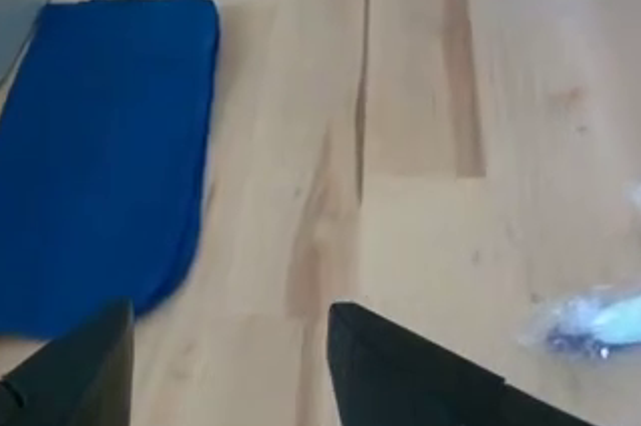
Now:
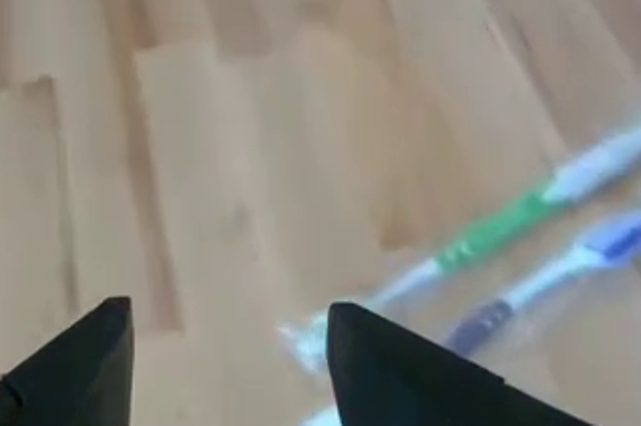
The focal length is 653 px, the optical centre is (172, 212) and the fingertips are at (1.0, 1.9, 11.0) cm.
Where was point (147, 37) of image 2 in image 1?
out of view
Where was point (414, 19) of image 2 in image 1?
out of view
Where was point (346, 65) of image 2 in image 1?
out of view
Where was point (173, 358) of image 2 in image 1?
[472, 204]
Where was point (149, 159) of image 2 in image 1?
[469, 32]
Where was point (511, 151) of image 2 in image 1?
out of view
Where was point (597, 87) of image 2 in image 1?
out of view
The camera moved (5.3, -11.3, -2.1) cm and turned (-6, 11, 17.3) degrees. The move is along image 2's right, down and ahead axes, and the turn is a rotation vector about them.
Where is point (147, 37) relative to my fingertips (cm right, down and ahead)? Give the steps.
Same point in image 1: out of view, so can't triangulate
Depth ≈ 35.1 cm
Right of the camera = (x - centre x) × depth / focal length = (147 - 172) × 35.1 / 653 = -1.3 cm
Down from the camera = (y - centre y) × depth / focal length = (37 - 212) × 35.1 / 653 = -9.4 cm
From the fingertips = (right, down, depth) - fingertips = (-1.3, -9.4, 35.1) - (1.0, 1.9, 11.0) = (-2.3, -11.3, 24.1) cm
Is that point where the fingertips would close? no
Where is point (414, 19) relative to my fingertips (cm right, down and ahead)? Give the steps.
Same point in image 1: out of view, so can't triangulate
Depth ≈ 32.3 cm
Right of the camera ≈ 12.1 cm
Down from the camera ≈ -9.7 cm
From the fingertips = (right, down, depth) - fingertips = (12.1, -9.7, 32.3) - (1.0, 1.9, 11.0) = (11.1, -11.6, 21.3) cm
Is that point where the fingertips would close? no
